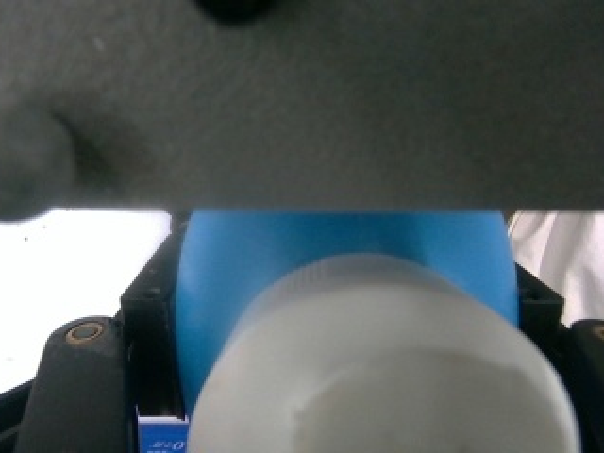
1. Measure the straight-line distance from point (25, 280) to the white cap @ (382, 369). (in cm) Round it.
32 centimeters
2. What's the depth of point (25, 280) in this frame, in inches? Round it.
12 inches
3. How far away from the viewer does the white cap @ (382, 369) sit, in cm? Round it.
5 centimeters
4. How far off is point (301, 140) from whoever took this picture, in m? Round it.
0.05 meters
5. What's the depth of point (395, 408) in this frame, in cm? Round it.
5 centimeters
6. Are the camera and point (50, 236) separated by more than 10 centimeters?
yes
